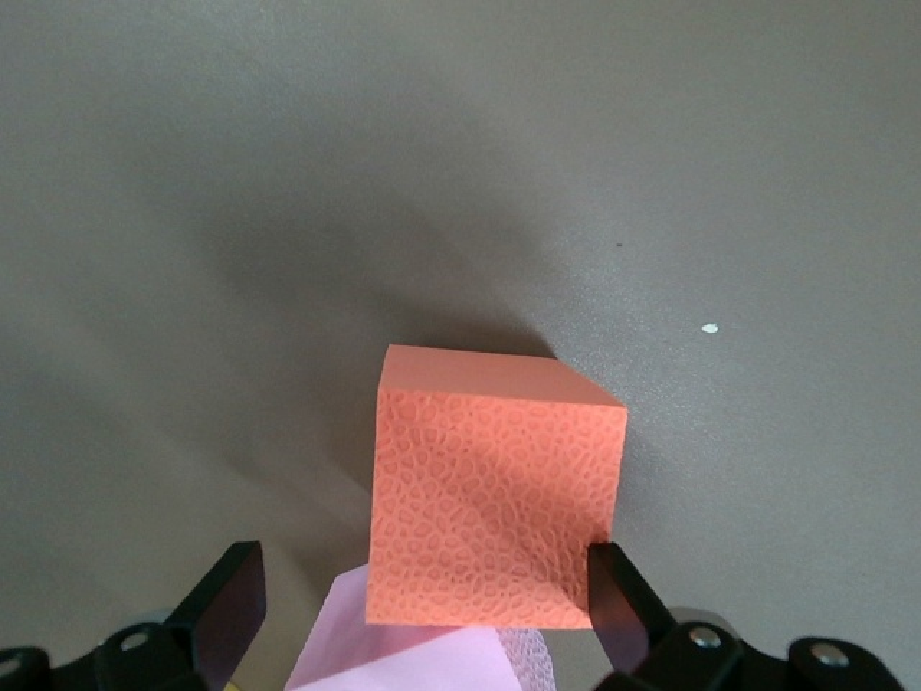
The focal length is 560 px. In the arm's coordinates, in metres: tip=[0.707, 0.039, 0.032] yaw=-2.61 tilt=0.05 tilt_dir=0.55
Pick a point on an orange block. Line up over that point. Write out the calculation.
Orange block: pixel (497, 491)
Going straight down, the gripper lands at: (427, 550)
Offset right in the image ~ 0.020 m
Offset up in the image ~ 0.026 m
Image right, in the arm's axes = (cos(yaw), sin(yaw)) = (cos(-2.61), sin(-2.61)) = (-0.862, -0.507)
Image up, in the arm's axes = (-sin(yaw), cos(yaw)) = (0.507, -0.862)
Move = offset right * image right + offset up * image up = 0.020 * (-0.862, -0.507) + 0.026 * (0.507, -0.862) = (-0.004, -0.033) m
Goal = tip + move = (0.707, 0.039) + (-0.004, -0.033) = (0.703, 0.006) m
Distance to move = sqrt((-0.004)**2 + (-0.033)**2) = 0.033 m
Lined up to begin with (within 0.02 m)? 0.033 >= 0.02, so no
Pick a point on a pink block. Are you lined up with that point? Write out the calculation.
Pink block: pixel (410, 667)
Going straight down, the gripper lands at: (427, 550)
Offset right in the image ~ -0.003 m
Offset up in the image ~ -0.020 m
Image right, in the arm's axes = (cos(yaw), sin(yaw)) = (cos(-2.61), sin(-2.61)) = (-0.862, -0.507)
Image up, in the arm's axes = (-sin(yaw), cos(yaw)) = (0.507, -0.862)
Move = offset right * image right + offset up * image up = -0.003 * (-0.862, -0.507) + (-0.020) * (0.507, -0.862) = (-0.008, 0.019) m
Goal = tip + move = (0.707, 0.039) + (-0.008, 0.019) = (0.699, 0.058) m
Distance to move = sqrt((-0.008)**2 + 0.019**2) = 0.021 m
Lined up (within 0.02 m)? 0.021 >= 0.02, so no
